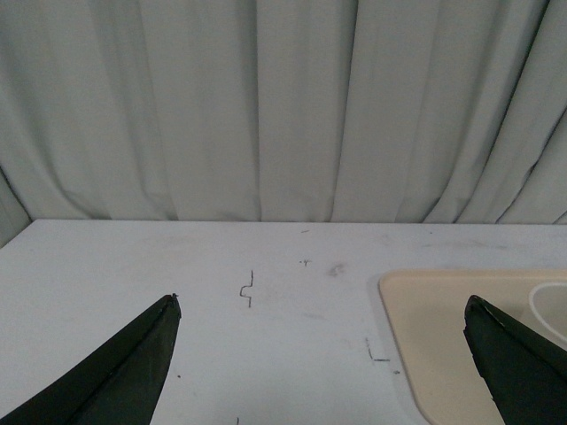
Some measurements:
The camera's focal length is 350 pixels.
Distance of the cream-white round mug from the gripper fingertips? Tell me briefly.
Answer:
Around 15.4 inches to the cream-white round mug.
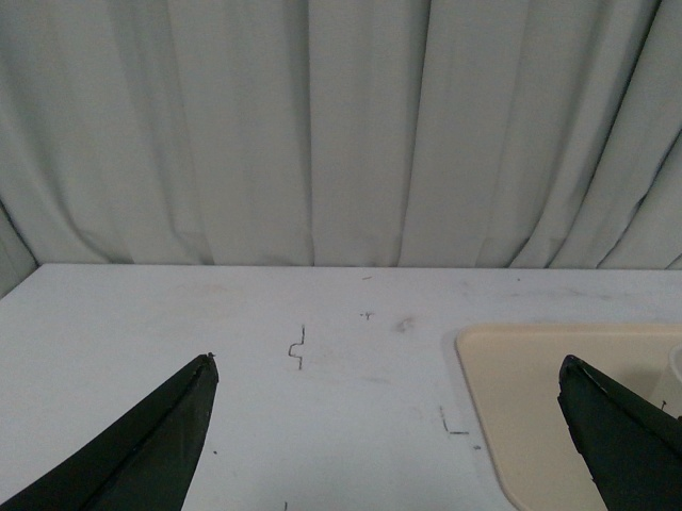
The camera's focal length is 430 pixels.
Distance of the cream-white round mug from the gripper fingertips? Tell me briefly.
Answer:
Around 13.9 inches to the cream-white round mug.
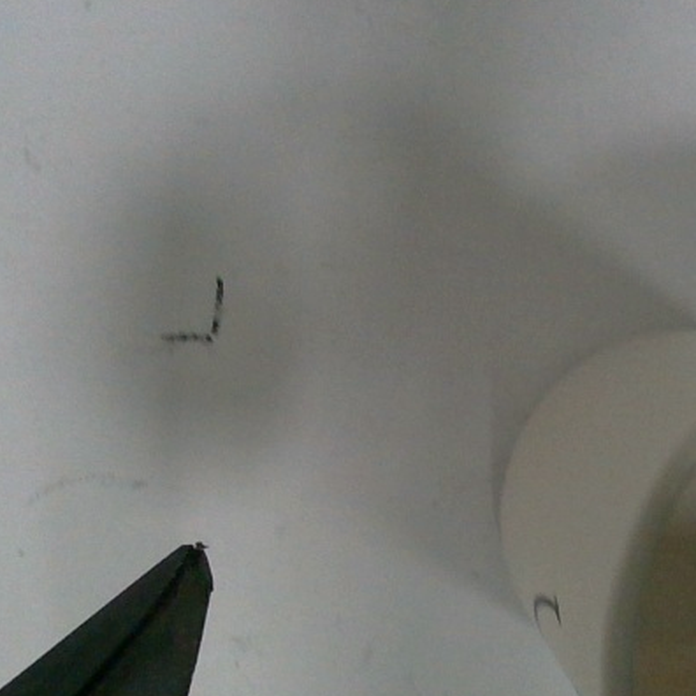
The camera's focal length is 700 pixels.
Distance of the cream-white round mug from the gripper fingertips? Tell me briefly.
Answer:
Around 1.3 inches to the cream-white round mug.
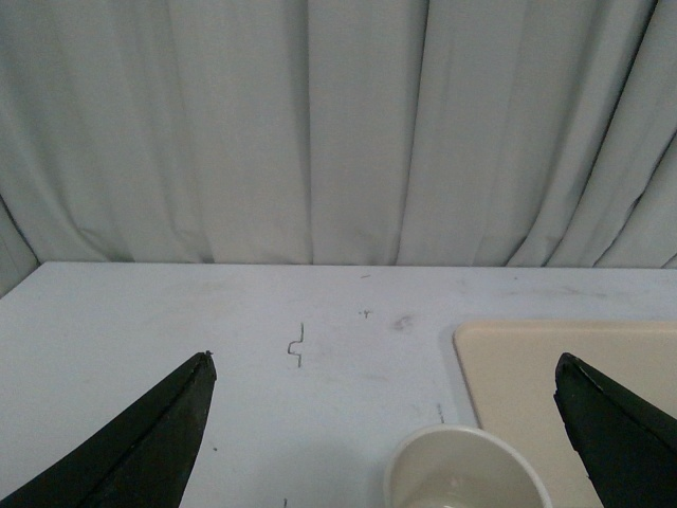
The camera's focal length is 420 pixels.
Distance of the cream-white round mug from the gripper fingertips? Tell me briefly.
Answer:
Around 9.8 inches to the cream-white round mug.
